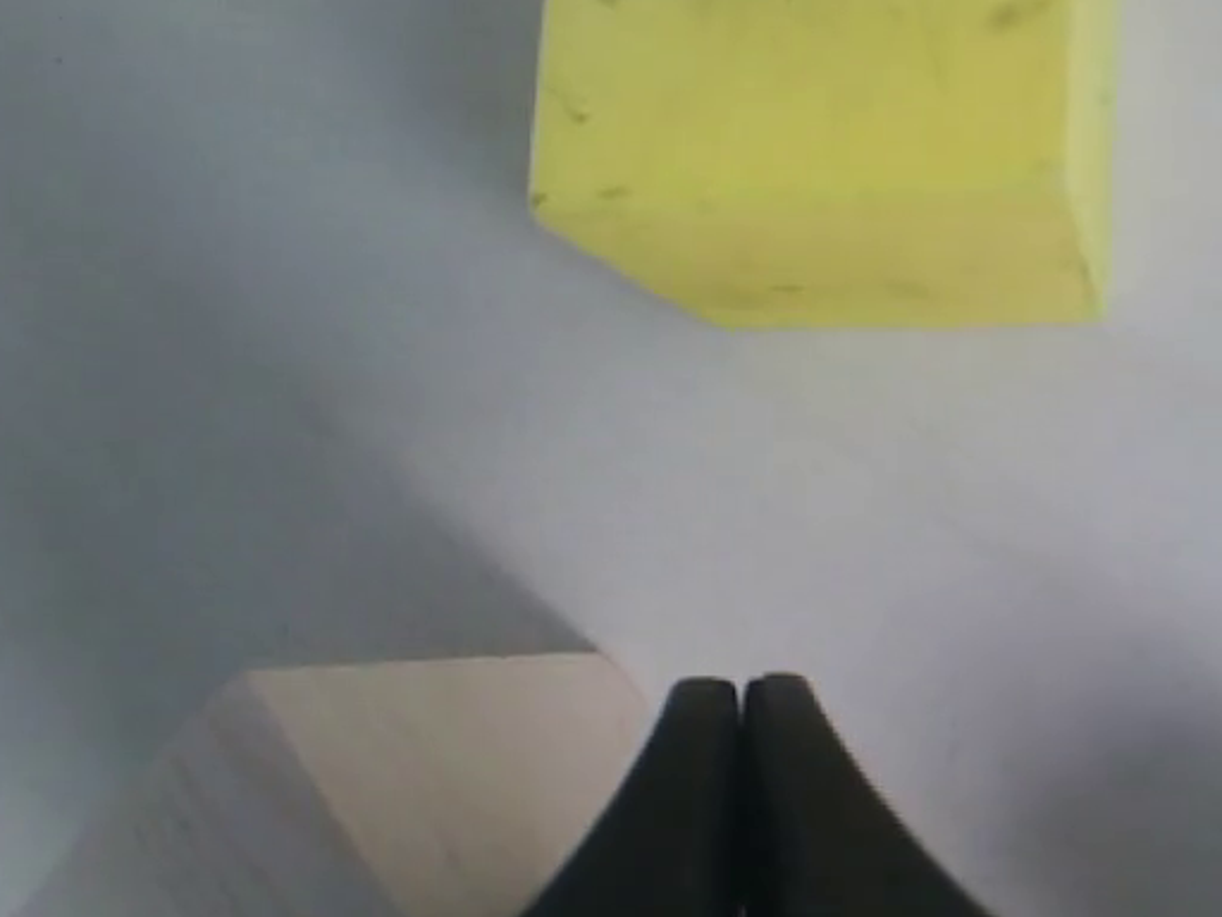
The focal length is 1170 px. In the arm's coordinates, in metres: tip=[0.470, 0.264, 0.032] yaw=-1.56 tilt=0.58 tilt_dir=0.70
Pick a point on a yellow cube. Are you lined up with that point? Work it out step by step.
Yellow cube: at (812, 115)
Where the gripper would land: (879, 699)
Offset right in the image ≈ 0.007 m (measured in the arm's xy plane; from this camera angle, the point appears left of the landing spot)
Offset up in the image ≈ 0.068 m
Image right, in the arm's axes = (cos(yaw), sin(yaw)) = (cos(-1.56), sin(-1.56)) = (0.011, -1.000)
Image up, in the arm's axes = (-sin(yaw), cos(yaw)) = (1.000, 0.011)
Move = offset right × image right + offset up × image up = 0.007 × (0.011, -1.000) + 0.068 × (1.000, 0.011) = (0.068, -0.006) m
New position = tip + move = (0.470, 0.264) + (0.068, -0.006) = (0.538, 0.258) m
Distance to move = √(0.068² + (-0.006)²) = 0.068 m
Lined up (within 0.02 m)? 0.068 ≥ 0.02, so no
